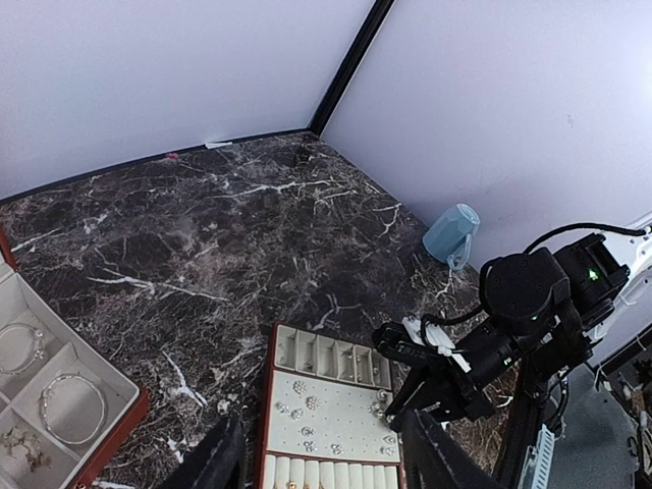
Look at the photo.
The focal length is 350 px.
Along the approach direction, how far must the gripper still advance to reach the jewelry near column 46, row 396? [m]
0.087 m
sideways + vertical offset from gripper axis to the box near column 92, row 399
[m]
left by 0.208 m / down by 0.143 m
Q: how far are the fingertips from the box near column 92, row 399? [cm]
27.4 cm
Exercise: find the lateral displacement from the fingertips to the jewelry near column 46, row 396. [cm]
left by 24.3 cm
